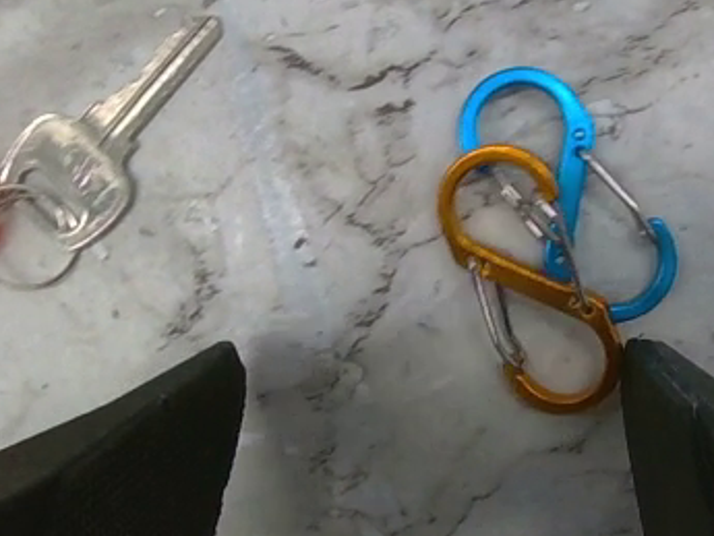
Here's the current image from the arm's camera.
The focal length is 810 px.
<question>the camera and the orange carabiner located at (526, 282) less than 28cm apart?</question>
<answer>Yes</answer>
